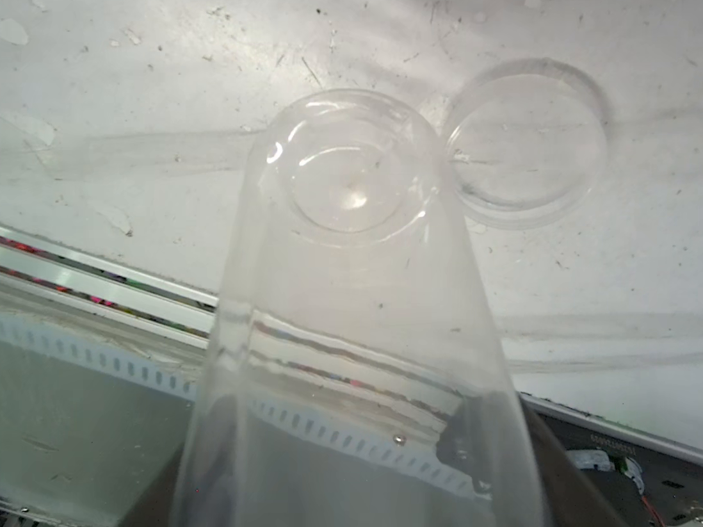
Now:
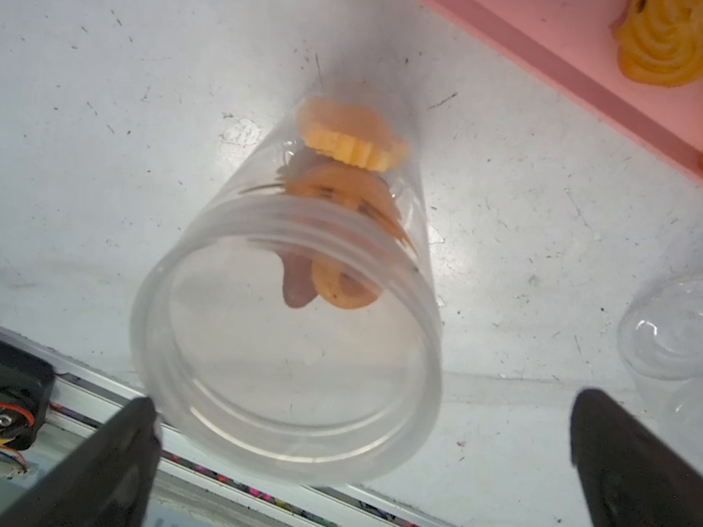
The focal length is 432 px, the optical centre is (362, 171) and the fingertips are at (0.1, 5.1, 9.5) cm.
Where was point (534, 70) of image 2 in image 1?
out of view
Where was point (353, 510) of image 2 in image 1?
[192, 310]
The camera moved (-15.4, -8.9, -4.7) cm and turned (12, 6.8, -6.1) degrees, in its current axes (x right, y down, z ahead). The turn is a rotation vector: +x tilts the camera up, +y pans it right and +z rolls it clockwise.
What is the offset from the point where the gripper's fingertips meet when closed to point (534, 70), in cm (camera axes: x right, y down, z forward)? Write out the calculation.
Match in image 1: out of view, so can't triangulate
Estimated depth ≈ 16.6 cm
Right of the camera ≈ 6.6 cm
Down from the camera ≈ -3.6 cm
Offset = (right, down, depth) - fingertips = (6.6, -3.6, 16.6) - (0.1, 5.1, 9.5) = (6.5, -8.7, 7.1) cm
Between the fingers? no
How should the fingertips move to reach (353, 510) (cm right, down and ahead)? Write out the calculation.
Match in image 1: (192, 310)
Lens distortion: small
Without the rotation = (192, 310) rotated by (-12, -6.8, 6.1) degrees = (88, 406)
Parallax in x = 88 - 353 = -265 px
Pixels from centre = 88 - 362 = -274 px
Depth = (focal length · move right - pixels from centre · move ahead) / parallax = (432 · (-15.4) - (-274) · (-4.7)) / (-265) = (-6652.8 - 1287.8) / (-265) = -7940.6 / (-265) = 30.0 cm
Right of the camera ≈ -0.6 cm
Down from the camera ≈ 22.0 cm
Offset = (right, down, depth) - fingertips = (-0.6, 22.0, 30.0) - (0.1, 5.1, 9.5) = (-0.7, 16.9, 20.5) cm
Between the fingers? no
